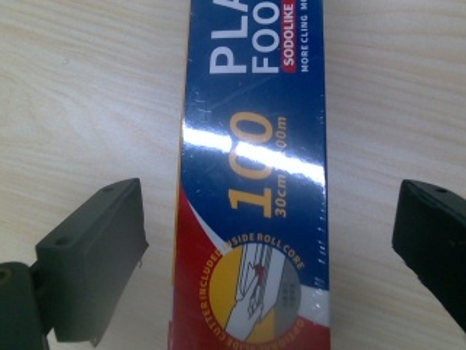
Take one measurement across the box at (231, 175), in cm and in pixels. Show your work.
Real size ≈ 4.9 cm
Endpoints: (179, 175), (325, 175)
Size in the image = 325 - 179 = 146 px
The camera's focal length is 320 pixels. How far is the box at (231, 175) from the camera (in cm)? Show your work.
Depth = focal length · real size / size in the image = 320 · 4.9 / 146 = 10.7 cm
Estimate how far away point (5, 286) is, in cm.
6.0
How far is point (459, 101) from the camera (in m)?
0.16
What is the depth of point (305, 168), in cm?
10.6
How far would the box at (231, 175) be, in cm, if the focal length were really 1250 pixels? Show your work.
Depth = focal length · real size / size in the image = 1250 · 4.9 / 146 = 42.0 cm
